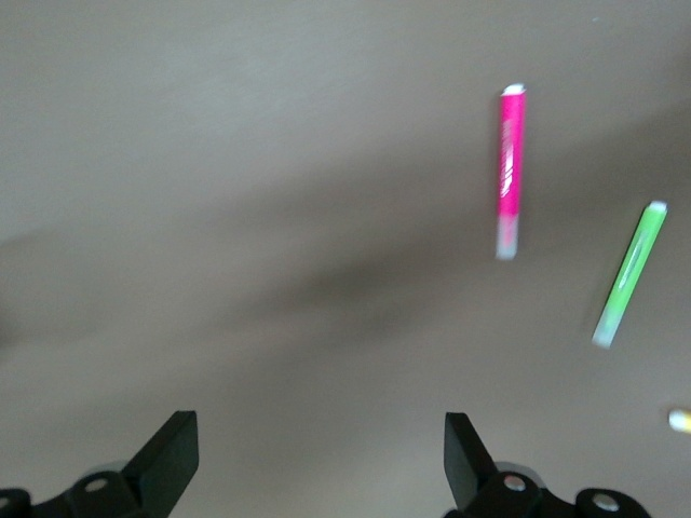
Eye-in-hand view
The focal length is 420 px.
(1) Does the surface at (x=117, y=381) fall at a range of less than 0.7 m from the camera?
[A] Yes [B] No
Solution: [A]
(2) Which is the closer of the two, the surface at (x=313, y=329) or the surface at (x=207, y=54)?
[A] the surface at (x=313, y=329) [B] the surface at (x=207, y=54)
Solution: [B]
(3) Work out which of the surface at (x=397, y=327) and the surface at (x=492, y=46) is closer to the camera.
[A] the surface at (x=397, y=327) [B] the surface at (x=492, y=46)
Solution: [B]
